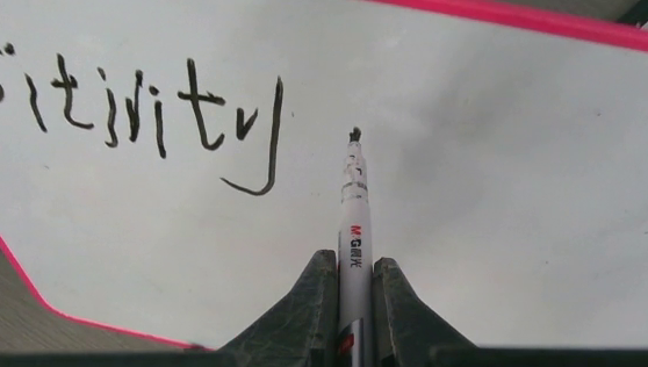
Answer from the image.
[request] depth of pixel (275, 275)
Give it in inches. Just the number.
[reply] 11.5
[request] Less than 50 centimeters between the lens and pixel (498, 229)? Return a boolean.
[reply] True
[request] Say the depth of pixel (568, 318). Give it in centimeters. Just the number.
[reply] 25.2
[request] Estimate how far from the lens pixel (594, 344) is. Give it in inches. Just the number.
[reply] 10.3
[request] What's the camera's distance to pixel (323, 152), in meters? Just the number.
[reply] 0.218
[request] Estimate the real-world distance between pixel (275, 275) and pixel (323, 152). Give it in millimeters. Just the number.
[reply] 104
